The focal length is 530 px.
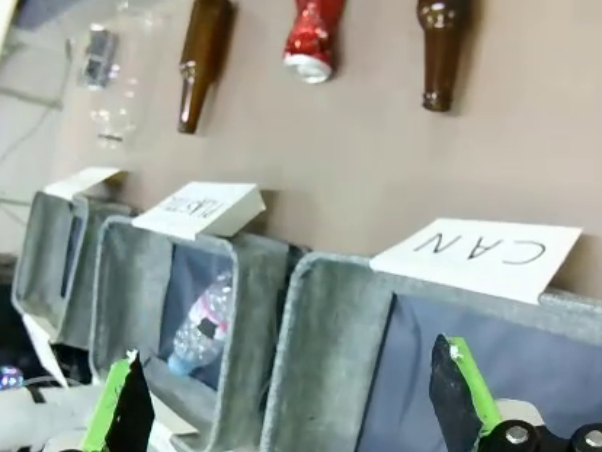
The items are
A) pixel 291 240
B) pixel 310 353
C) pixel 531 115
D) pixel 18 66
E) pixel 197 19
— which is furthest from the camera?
pixel 18 66

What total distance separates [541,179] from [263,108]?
0.344 m

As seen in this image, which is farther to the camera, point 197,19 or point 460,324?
point 197,19

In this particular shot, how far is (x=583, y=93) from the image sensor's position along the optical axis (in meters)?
0.380

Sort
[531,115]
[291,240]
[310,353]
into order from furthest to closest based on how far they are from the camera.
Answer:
1. [291,240]
2. [310,353]
3. [531,115]

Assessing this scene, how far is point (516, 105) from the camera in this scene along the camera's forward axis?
0.420 metres

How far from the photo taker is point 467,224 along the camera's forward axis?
1.326ft

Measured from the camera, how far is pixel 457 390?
0.122m

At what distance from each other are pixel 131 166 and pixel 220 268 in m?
0.299

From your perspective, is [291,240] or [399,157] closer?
[399,157]

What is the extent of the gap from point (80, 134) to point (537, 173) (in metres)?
0.856

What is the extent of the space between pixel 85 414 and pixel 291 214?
62.6cm

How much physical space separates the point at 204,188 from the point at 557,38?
1.364 ft

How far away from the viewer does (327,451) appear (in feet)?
1.537

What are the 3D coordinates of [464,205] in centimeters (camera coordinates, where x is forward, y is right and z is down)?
(44.3, 14.1, -1.8)

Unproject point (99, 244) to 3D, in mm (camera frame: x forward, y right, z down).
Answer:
(661, -263, 24)

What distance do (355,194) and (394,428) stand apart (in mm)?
227

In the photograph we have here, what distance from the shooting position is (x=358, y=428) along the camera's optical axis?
46.7cm

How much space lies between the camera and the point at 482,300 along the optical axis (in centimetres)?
40.8

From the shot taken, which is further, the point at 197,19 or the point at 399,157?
the point at 197,19

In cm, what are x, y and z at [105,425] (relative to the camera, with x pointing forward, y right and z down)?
(10.8, -4.4, 4.5)

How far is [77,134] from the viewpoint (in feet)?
3.233

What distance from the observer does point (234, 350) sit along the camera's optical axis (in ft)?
1.562
